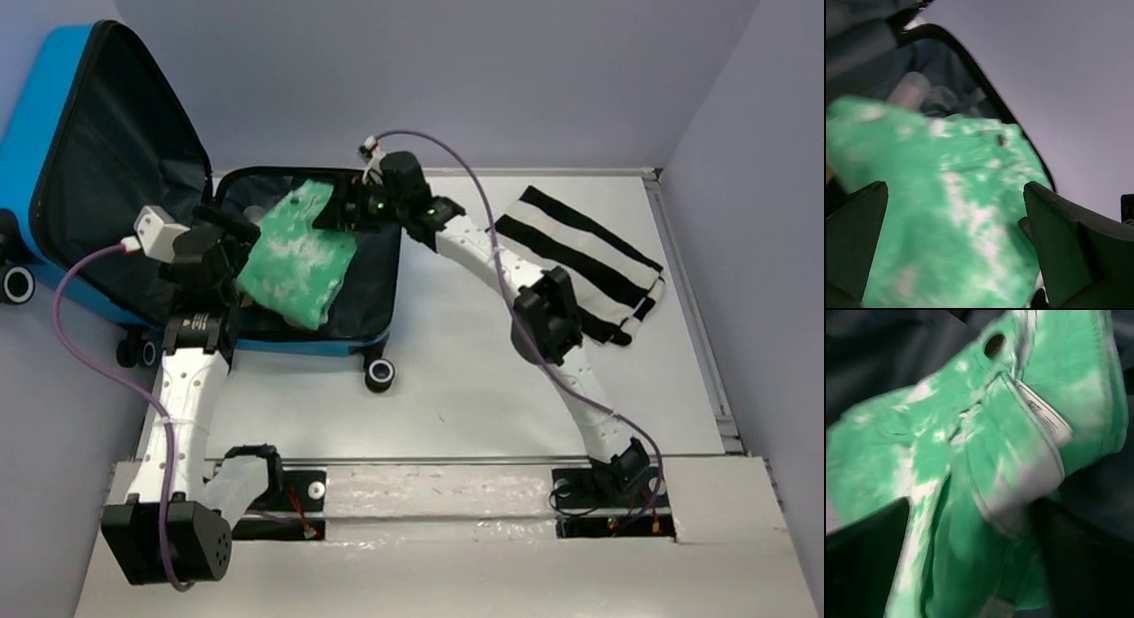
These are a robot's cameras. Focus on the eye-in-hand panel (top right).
fingertips to the pale tube seen at column 907, row 89 (cm):
32.4
